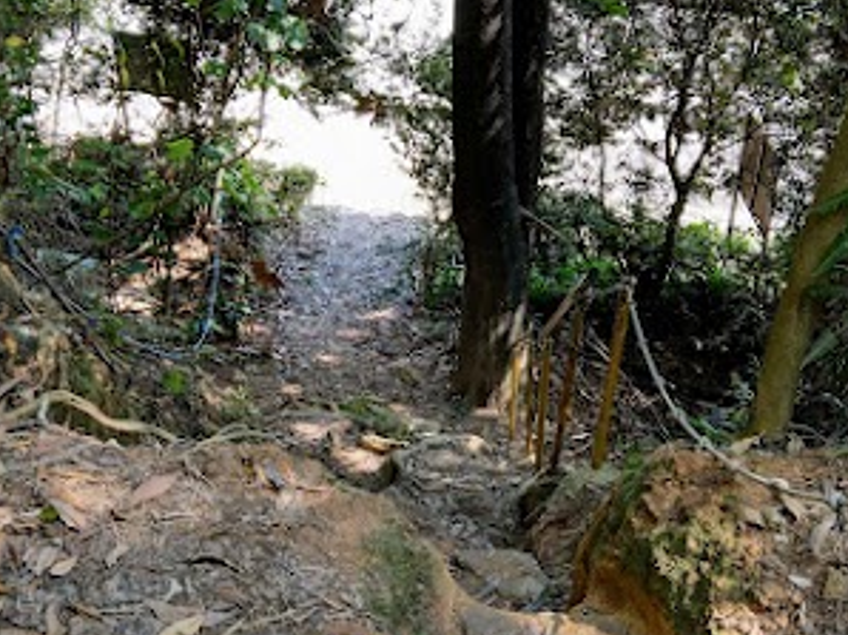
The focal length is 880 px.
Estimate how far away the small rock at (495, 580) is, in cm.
284.3
